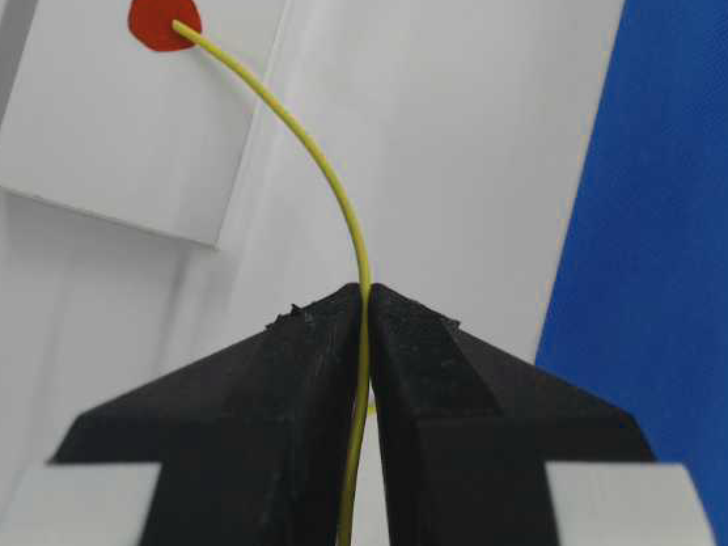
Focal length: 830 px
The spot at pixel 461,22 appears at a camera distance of 8.7 in.
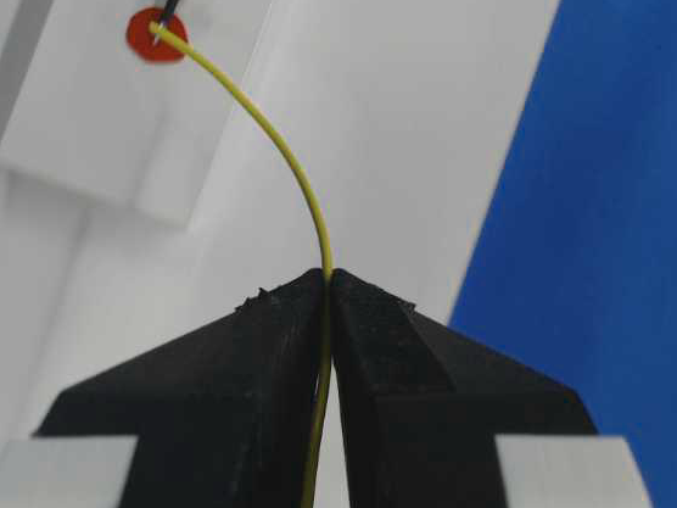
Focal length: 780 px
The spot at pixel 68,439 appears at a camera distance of 2.7 in.
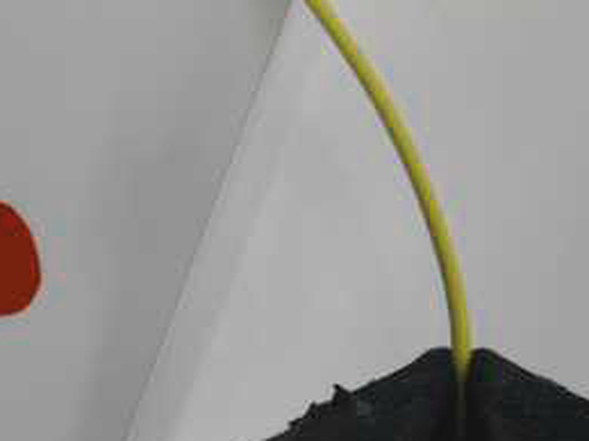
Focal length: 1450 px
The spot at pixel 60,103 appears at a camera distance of 7.2 in.
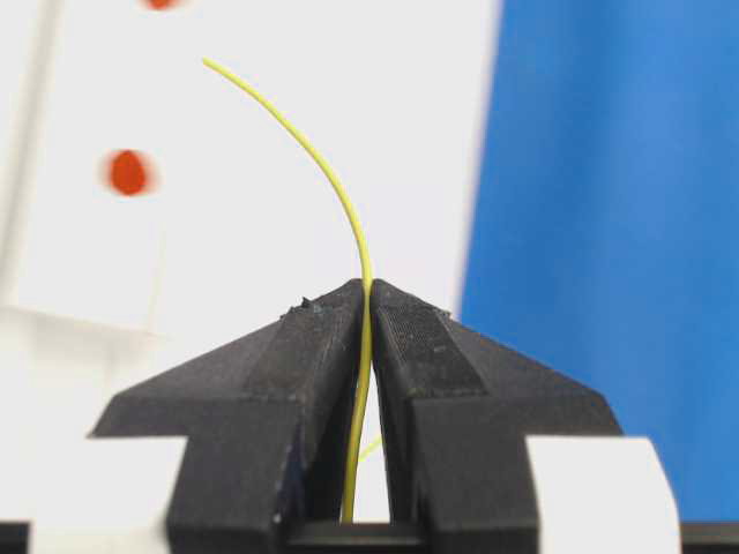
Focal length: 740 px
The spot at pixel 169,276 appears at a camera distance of 9.0 in.
